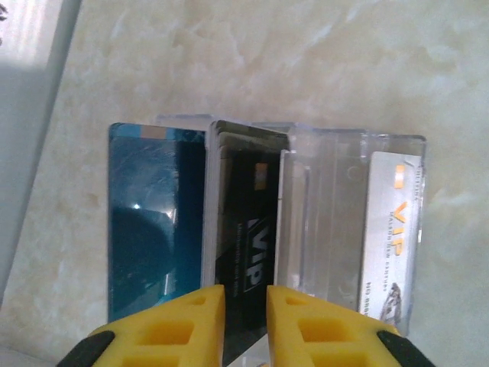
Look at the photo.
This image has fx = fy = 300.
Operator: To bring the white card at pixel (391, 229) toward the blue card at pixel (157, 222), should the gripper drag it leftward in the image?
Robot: yes
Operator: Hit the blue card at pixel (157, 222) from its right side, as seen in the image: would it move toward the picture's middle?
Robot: no
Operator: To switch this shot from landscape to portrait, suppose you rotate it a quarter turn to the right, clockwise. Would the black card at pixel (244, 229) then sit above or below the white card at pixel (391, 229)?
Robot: above
